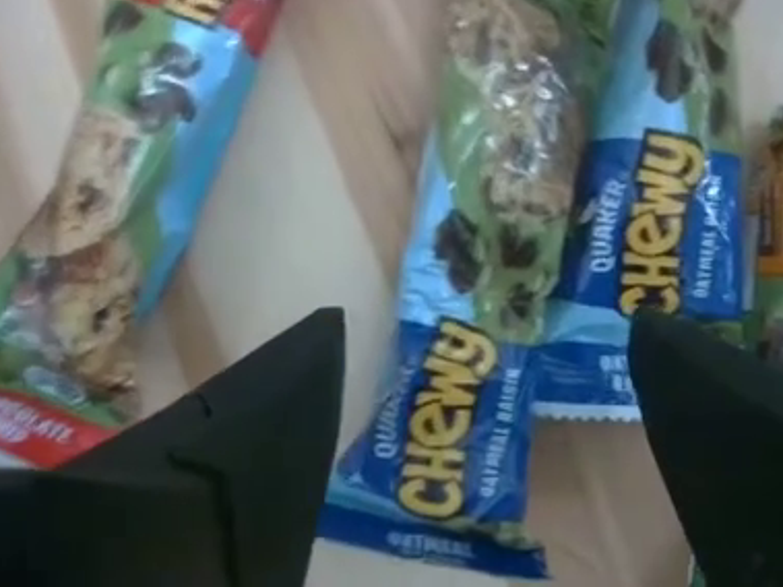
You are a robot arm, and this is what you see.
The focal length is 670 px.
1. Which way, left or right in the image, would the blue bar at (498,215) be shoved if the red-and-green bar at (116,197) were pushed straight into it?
right
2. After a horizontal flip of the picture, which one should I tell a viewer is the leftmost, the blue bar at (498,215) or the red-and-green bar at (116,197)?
the blue bar
